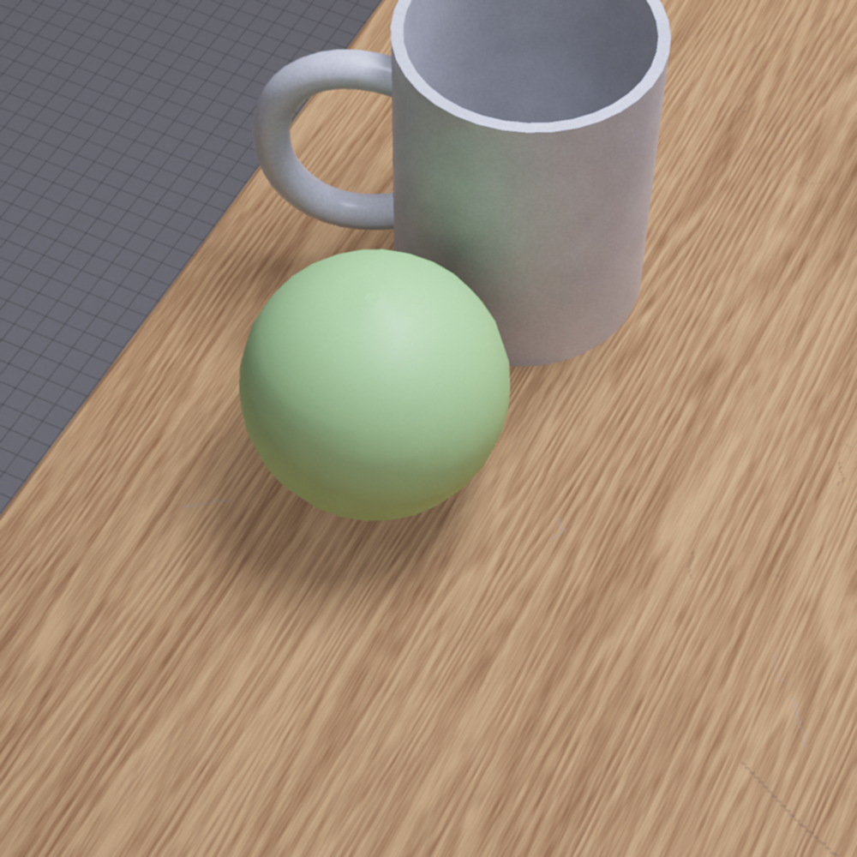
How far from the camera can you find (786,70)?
2.186ft

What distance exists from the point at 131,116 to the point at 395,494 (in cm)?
137.1

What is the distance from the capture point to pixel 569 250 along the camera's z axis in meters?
0.563

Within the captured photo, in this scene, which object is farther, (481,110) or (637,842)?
(481,110)

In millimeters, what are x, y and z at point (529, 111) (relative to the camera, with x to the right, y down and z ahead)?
(28, -87, 613)

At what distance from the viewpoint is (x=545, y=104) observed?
24.02 inches

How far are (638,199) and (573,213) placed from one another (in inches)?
0.96

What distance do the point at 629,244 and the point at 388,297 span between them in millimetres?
84

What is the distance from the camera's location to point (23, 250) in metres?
1.766

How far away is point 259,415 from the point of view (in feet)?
1.752

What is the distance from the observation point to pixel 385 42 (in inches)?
26.49

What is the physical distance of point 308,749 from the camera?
529mm

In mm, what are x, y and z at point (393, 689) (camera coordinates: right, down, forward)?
(-8, 63, 539)

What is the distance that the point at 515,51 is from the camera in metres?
0.595

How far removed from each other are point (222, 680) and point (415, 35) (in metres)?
0.170

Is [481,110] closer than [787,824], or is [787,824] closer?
[787,824]

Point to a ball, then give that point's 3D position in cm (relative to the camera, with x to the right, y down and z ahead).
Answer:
(374,385), at (-1.2, -1.0, 51.8)

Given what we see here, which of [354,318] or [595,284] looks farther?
[595,284]
